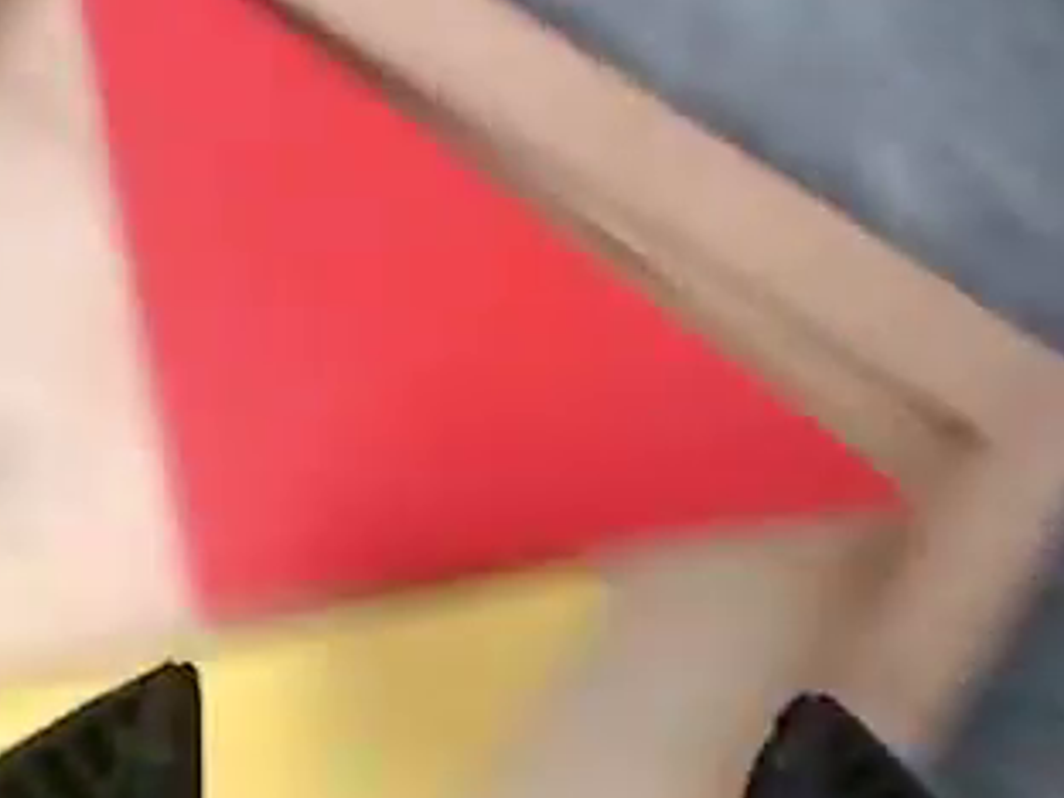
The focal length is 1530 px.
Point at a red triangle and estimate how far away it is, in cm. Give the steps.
Pixel: (414, 387)
Edges: (193, 556), (484, 179)
Size in the image = √((484 − 193)² + (556 − 179)²) = 476 px
True size ≈ 4.7 cm
Distance from the camera = focal length × true size / size in the image = 1530 × 4.7 / 476 = 15.1 cm
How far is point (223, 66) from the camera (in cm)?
14.8
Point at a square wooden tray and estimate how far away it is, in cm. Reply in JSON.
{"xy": [997, 434], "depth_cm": 14.3}
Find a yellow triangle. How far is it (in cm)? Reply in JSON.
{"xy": [366, 717], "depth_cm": 15.4}
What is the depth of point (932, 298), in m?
0.142
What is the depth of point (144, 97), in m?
0.149
